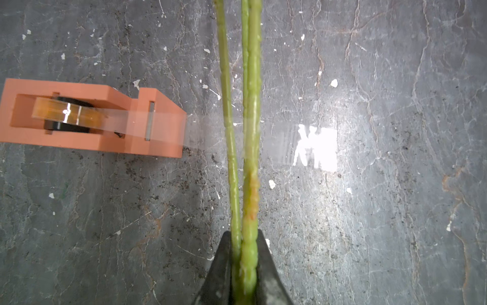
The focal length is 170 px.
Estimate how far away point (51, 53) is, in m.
0.19
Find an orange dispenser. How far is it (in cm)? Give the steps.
Pixel: (153, 137)
Edge pixels: (89, 149), (95, 84)
Size in pixels = √((95 − 89)² + (149 − 84)²) = 65 px
True size ≈ 4.3 cm
Depth = focal length × true size ÷ size in pixels = 170 × 4.3 ÷ 65 = 11.2 cm
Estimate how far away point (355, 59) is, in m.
0.17
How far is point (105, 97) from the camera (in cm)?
11.9
